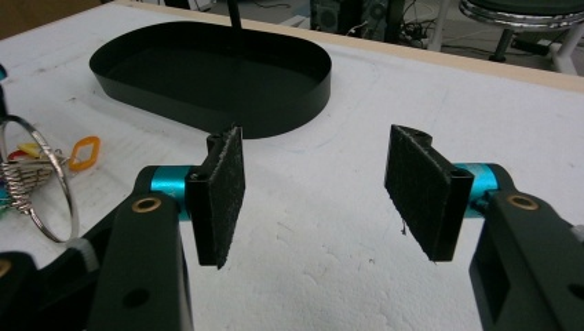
tray (x, y): <212, 76>
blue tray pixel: Not visible
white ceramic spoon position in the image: Not found
